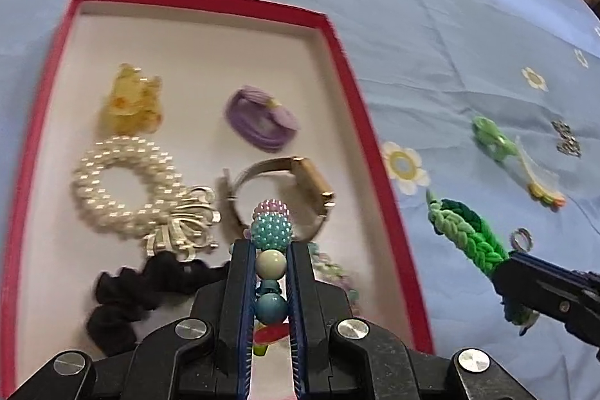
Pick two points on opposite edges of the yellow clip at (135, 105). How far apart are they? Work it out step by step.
True size ≈ 3.9 cm
Endpoints: (123, 135), (147, 76)
Apparent size = √((147 − 123)² + (135 − 76)²) = 64 px
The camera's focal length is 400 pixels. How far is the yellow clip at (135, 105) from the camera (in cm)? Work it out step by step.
Distance = focal length × true size ÷ apparent size = 400 × 3.9 ÷ 64 = 24.4 cm
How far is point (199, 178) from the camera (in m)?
0.24
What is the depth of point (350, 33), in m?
0.37
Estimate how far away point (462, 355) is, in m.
0.07
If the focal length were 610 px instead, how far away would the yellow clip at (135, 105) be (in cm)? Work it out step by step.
Distance = focal length × true size ÷ apparent size = 610 × 3.9 ÷ 64 = 37.2 cm
